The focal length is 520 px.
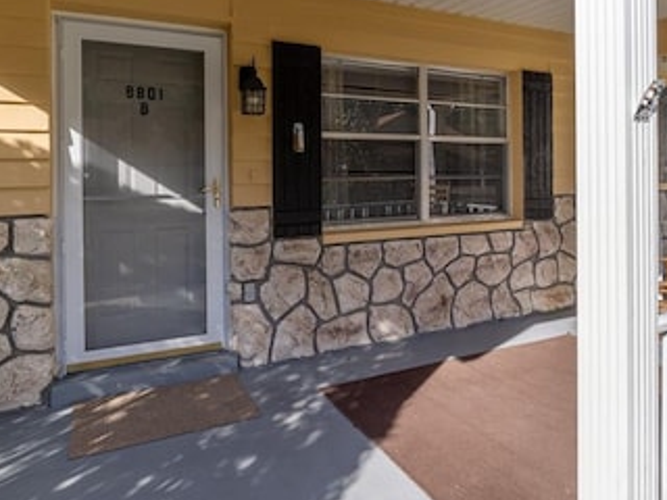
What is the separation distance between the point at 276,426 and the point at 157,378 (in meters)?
0.90

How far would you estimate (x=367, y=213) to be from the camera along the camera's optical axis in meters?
4.01

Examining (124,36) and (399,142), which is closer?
(124,36)

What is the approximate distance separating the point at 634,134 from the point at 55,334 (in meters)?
3.03

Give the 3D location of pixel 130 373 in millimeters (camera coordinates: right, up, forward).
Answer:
(-1176, -691, 3236)

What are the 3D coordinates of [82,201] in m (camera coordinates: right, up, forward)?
(-1.49, 0.32, 3.17)

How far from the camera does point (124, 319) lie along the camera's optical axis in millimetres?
3381

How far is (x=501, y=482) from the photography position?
2.30 metres

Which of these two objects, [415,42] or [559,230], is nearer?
[415,42]

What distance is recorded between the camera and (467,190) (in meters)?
4.45

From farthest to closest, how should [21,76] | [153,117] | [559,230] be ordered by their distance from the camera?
[559,230], [153,117], [21,76]

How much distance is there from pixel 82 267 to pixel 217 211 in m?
0.85

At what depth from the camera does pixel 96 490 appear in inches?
91.3

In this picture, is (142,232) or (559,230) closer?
(142,232)

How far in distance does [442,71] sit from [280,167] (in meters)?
1.72

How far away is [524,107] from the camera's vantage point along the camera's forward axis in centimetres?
437

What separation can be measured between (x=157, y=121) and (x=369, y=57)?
5.23 ft

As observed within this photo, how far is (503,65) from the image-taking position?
4.27 m

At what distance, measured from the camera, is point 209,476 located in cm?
239

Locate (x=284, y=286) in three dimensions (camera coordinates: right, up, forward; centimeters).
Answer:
(-32, -21, 358)

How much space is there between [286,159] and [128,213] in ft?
3.42

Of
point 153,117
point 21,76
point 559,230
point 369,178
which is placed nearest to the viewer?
point 21,76

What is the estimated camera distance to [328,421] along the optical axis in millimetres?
2826
